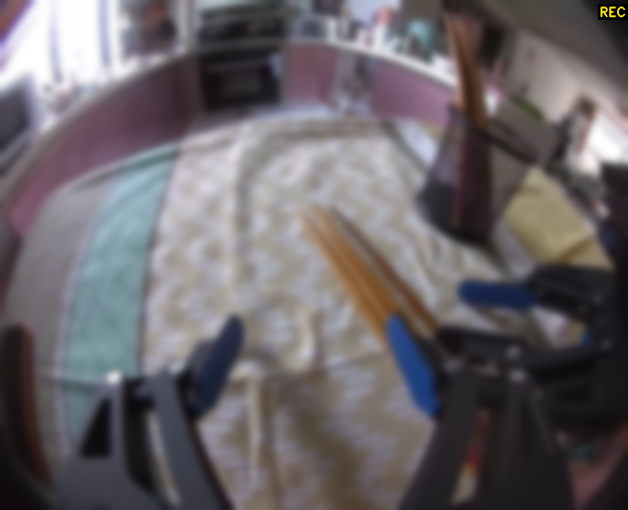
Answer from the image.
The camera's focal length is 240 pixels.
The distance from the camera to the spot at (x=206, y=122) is 194 cm.
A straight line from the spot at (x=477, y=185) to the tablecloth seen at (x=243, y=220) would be 18 cm long.
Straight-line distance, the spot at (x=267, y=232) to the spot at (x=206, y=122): 240 cm.
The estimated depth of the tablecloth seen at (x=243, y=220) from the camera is 18 cm.
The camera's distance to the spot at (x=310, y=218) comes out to 19 cm.
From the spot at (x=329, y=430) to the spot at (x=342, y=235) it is 13 cm.
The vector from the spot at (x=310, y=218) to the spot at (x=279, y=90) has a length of 235 cm.
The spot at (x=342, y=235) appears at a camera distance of 17 cm.
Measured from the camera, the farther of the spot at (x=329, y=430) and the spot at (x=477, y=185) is the spot at (x=477, y=185).
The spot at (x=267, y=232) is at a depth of 17 cm.
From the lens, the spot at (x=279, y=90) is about 193 cm away.
